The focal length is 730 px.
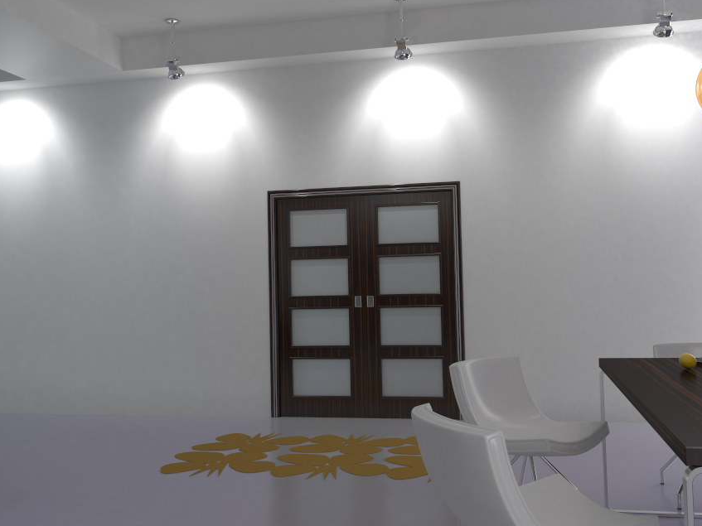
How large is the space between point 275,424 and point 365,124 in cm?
275

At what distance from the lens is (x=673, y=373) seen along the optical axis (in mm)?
3084

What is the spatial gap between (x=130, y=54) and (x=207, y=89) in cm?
75

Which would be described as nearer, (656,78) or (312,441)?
(312,441)

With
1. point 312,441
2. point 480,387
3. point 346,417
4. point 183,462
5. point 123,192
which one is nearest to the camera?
point 480,387

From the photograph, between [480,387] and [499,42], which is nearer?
[480,387]

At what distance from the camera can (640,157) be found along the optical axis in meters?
6.03

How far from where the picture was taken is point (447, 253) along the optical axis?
6.40 m

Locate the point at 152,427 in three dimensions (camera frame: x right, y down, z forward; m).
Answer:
(-1.71, 1.41, 6.40)

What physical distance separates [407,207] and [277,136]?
1.38 meters

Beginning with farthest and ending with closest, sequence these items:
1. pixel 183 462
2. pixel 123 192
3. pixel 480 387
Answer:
pixel 123 192 → pixel 183 462 → pixel 480 387

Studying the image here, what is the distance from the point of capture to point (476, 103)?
20.8ft

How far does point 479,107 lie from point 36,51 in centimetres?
379

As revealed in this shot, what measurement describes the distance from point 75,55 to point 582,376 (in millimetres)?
5074

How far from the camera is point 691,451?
5.82 ft

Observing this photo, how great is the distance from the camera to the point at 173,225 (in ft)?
22.9

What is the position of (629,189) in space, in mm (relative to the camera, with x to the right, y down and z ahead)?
(2314, -613, 6043)

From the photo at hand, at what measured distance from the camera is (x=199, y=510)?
13.1 feet

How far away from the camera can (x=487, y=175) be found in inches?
248

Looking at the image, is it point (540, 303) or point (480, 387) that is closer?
point (480, 387)

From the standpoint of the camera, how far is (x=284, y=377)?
22.0ft

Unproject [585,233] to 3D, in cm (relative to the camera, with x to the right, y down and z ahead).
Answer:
(197, -25, 612)

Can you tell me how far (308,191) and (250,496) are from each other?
3.15 metres
